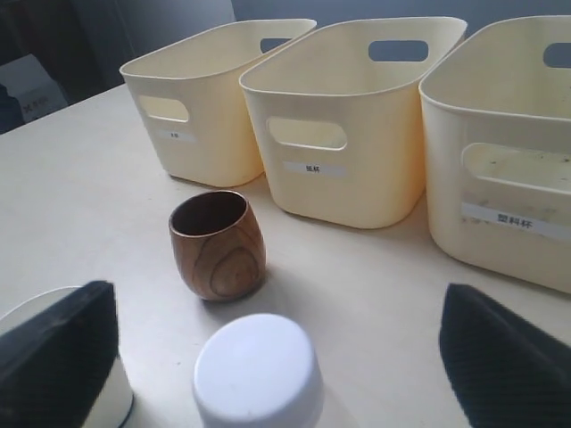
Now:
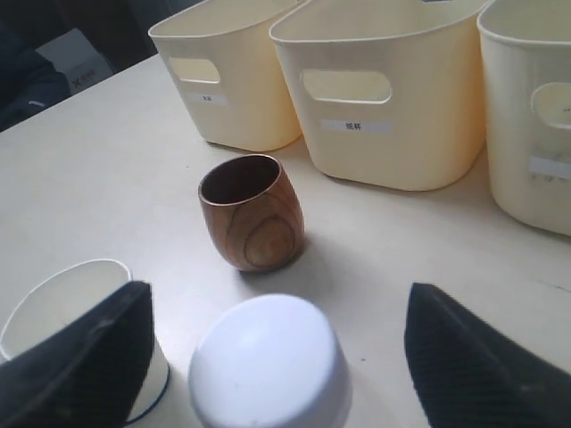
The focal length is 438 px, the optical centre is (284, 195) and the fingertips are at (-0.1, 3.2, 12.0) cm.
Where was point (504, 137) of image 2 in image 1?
[440, 186]
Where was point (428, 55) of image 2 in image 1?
[379, 113]
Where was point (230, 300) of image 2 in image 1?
[195, 328]
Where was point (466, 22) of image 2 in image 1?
[409, 87]
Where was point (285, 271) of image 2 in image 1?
[246, 301]
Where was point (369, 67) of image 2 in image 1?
[328, 119]
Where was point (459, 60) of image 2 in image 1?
[403, 118]
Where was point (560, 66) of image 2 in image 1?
[484, 130]
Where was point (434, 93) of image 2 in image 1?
[383, 144]
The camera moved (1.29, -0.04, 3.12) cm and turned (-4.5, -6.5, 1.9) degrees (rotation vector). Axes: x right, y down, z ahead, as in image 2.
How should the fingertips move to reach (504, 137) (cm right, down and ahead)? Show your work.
Same point in image 1: (440, 186)
Lens distortion: small
Corrected for the turn = (440, 186) rotated by (4.5, 6.5, -1.9) degrees = (499, 144)
Shift in y = 144 - 137 = 7 px, too small to triangulate
Depth ~ 28.7 cm
Right of the camera ~ 14.3 cm
Down from the camera ~ -3.7 cm
Offset = (right, down, depth) - fingertips = (14.3, -3.7, 28.7) - (-0.1, 3.2, 12.0) = (14.4, -6.9, 16.7) cm
Would closing now pinch that exact spot? no
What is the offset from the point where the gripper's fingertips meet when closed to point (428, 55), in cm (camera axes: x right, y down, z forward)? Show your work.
Same point in image 1: (379, 113)
Lens distortion: small, but the parallax is too slight for a reliable depth
Depth ~ 29.3 cm
Right of the camera = (x - centre x) * depth / focal length = (428 - 284) * 29.3 / 438 = 9.6 cm
Down from the camera = (y - centre y) * depth / focal length = (55 - 195) * 29.3 / 438 = -9.4 cm
Offset = (right, down, depth) - fingertips = (9.6, -9.4, 29.3) - (-0.1, 3.2, 12.0) = (9.7, -12.6, 17.3) cm
Would closing now pinch that exact spot? no
